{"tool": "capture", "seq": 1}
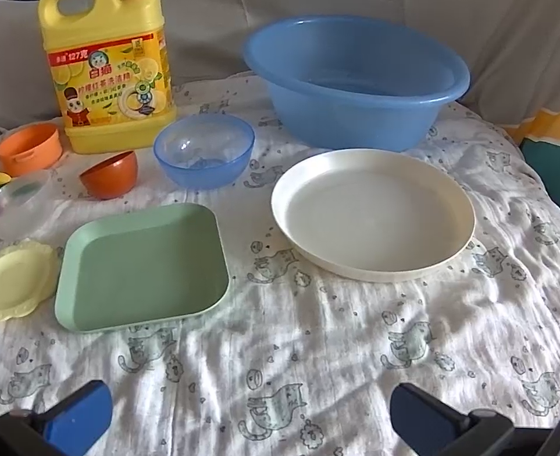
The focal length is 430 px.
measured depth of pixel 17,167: 0.482 m
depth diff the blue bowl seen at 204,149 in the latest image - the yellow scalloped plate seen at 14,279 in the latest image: 0.161 m
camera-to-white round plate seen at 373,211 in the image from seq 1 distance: 0.410 m
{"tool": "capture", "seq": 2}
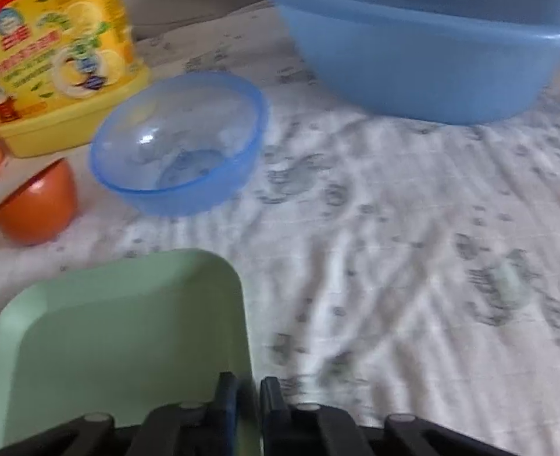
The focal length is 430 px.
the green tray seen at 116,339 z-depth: 0.177 m
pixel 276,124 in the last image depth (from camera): 0.293 m
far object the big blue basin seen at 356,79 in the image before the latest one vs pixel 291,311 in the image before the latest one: The big blue basin seen at 356,79 in the image before the latest one
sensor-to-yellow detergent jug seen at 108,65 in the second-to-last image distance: 0.460 m
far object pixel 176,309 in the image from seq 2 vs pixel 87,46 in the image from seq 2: Pixel 87,46 in the image from seq 2
